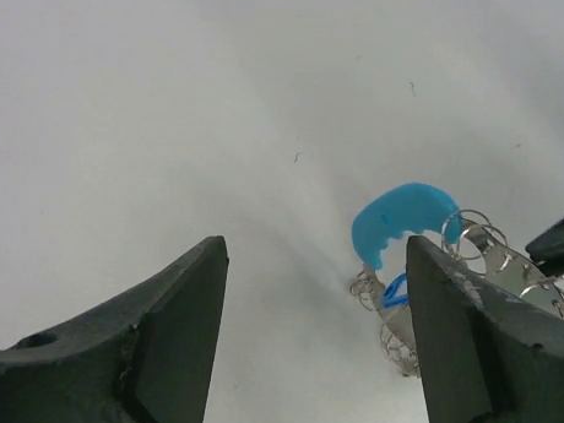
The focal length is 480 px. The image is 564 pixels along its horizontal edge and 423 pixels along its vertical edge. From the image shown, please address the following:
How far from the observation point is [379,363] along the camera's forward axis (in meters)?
0.338

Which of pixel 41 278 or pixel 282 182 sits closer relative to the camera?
pixel 41 278

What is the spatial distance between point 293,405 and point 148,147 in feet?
0.708

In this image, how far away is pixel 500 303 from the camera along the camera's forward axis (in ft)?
0.291

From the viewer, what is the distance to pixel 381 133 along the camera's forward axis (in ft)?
1.341

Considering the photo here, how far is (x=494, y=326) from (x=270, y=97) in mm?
353

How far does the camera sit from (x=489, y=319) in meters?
0.081

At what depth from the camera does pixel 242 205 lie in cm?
36.9

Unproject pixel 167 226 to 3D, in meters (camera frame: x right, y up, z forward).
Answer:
(-0.083, -0.010, 0.356)

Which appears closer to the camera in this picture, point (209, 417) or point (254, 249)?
point (209, 417)

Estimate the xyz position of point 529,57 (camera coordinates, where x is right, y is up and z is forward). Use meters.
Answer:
(0.256, 0.160, 0.467)

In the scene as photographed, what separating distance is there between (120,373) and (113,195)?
11.97 inches

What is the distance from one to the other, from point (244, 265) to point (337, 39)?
9.21 inches

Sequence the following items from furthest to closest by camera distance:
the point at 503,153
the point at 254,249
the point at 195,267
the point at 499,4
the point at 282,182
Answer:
the point at 499,4 > the point at 503,153 > the point at 282,182 > the point at 254,249 > the point at 195,267

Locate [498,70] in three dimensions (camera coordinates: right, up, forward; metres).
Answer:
(0.216, 0.141, 0.455)

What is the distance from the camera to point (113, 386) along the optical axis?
72 mm

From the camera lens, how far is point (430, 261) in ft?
0.378

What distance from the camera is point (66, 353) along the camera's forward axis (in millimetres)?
69

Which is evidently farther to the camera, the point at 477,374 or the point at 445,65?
the point at 445,65

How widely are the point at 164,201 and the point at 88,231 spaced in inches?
2.17

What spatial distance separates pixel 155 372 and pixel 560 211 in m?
0.414

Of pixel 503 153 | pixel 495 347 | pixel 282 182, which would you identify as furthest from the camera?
pixel 503 153

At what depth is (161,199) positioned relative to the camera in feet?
1.191
